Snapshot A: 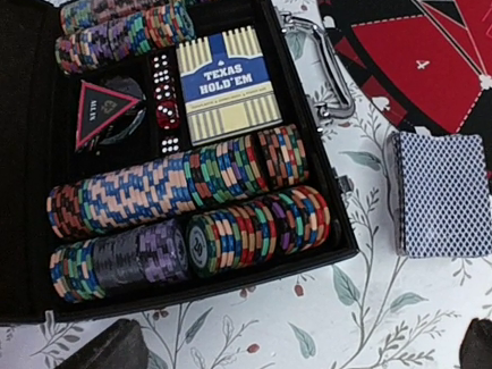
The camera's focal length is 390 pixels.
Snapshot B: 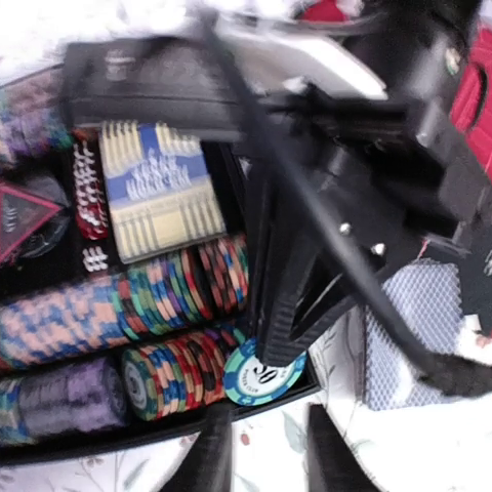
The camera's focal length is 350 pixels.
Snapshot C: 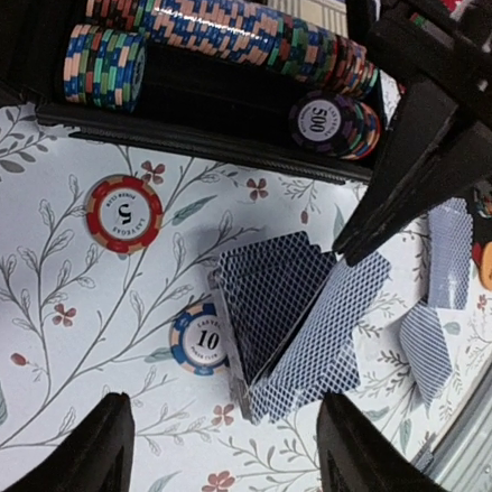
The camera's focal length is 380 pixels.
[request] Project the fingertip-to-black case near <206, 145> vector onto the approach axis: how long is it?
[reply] Something like 4.6 inches.
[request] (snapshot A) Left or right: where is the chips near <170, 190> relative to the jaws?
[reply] Left for the chips near <170, 190>.
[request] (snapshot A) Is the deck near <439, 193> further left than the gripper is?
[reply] no
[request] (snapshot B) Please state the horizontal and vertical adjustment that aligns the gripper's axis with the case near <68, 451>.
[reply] You'd go 4.2 inches left and 2.8 inches down.
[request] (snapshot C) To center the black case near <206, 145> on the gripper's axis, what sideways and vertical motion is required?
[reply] That's 0.4 inches left and 1.6 inches up.
